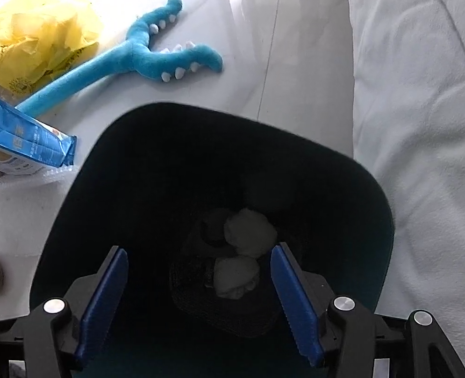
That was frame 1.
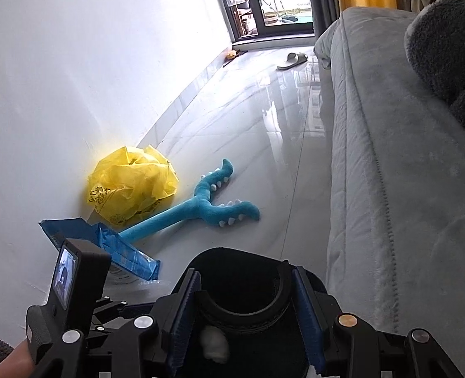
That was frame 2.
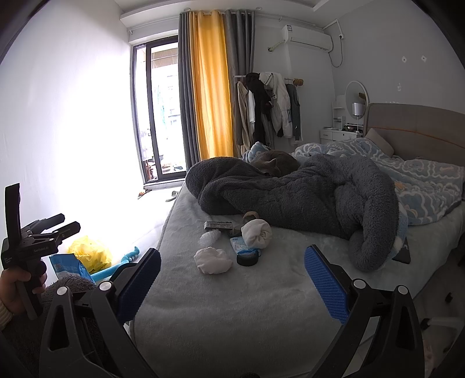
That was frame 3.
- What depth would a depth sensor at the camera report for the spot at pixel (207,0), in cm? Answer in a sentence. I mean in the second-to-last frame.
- The camera is separated from the spot at pixel (207,0) by 152.9 centimeters.
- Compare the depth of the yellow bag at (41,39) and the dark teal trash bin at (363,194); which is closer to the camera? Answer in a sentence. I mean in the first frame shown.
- In the comparison between the yellow bag at (41,39) and the dark teal trash bin at (363,194), the closer to the camera is the dark teal trash bin.
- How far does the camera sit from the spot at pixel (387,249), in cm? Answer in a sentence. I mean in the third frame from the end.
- The spot at pixel (387,249) appears at a camera distance of 15.1 centimeters.
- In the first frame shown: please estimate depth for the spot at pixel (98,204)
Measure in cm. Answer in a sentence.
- The distance between the lens and the spot at pixel (98,204) is 21.3 centimeters.
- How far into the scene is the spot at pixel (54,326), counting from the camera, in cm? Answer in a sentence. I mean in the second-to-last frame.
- Seen from the camera, the spot at pixel (54,326) lies at a depth of 14.6 centimeters.
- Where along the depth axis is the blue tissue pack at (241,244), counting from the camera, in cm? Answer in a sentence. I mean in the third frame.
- The blue tissue pack at (241,244) appears at a camera distance of 40.9 centimeters.
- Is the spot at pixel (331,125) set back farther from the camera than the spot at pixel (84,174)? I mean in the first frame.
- Yes.
